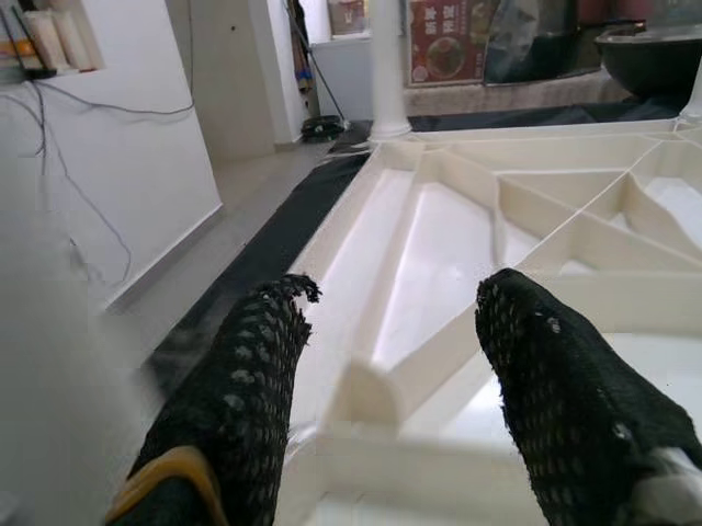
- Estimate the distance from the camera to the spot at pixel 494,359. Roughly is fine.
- 4 inches.
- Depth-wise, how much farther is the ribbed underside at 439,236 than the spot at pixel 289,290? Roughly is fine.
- 10 inches.
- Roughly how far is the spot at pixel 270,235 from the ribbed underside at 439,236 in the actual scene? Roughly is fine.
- 6 inches.
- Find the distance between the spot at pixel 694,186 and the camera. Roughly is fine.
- 14 inches.
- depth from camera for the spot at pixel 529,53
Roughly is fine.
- 39 inches.
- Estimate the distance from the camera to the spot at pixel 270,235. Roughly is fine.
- 16 inches.
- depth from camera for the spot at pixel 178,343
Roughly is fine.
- 11 inches.
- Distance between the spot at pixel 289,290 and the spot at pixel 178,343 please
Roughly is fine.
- 8 inches.
